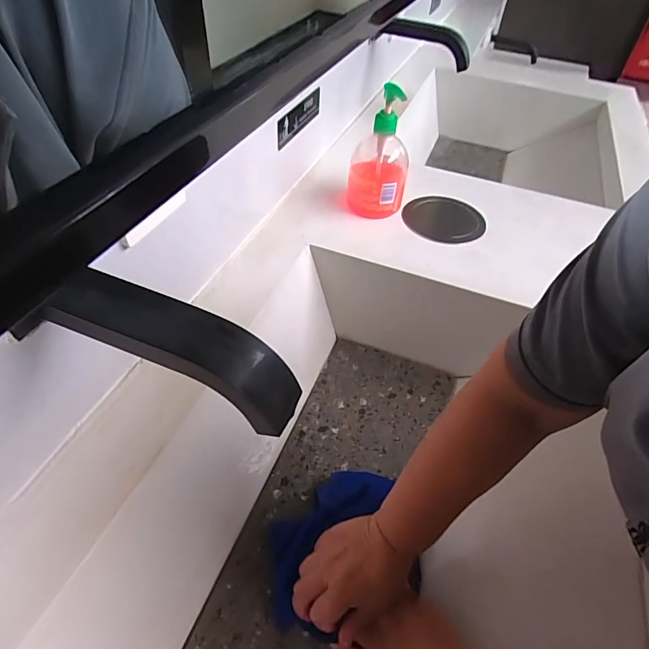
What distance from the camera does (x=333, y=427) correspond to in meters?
0.582

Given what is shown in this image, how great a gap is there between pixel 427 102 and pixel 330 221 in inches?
25.33

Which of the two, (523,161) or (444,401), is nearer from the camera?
(444,401)

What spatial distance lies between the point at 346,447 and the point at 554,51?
193.8 cm

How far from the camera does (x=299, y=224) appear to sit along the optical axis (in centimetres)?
61.0

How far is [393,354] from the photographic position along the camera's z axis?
0.671 metres

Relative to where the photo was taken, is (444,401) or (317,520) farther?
(444,401)

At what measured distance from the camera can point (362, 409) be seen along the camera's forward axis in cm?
60.2

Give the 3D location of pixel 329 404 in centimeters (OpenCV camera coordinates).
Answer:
(0.8, 11.6, 60.5)

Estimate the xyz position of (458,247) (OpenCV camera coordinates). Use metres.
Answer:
(0.192, -0.109, 0.602)

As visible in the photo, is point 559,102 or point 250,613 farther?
point 559,102

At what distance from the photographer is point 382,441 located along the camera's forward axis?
0.569 meters

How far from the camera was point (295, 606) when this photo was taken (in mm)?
398

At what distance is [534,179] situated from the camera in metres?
1.148

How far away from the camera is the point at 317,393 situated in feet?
2.023

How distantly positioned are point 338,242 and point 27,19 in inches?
15.93

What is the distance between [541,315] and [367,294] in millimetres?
325

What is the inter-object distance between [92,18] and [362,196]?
0.411 metres

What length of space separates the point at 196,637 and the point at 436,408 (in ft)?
1.308

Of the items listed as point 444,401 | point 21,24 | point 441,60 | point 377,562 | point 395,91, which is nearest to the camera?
point 21,24

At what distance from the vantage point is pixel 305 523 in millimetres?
471

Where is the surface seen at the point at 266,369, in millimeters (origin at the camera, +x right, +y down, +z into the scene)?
(-38, 30, 279)

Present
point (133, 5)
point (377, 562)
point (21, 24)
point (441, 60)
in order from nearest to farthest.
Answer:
point (21, 24) < point (133, 5) < point (377, 562) < point (441, 60)
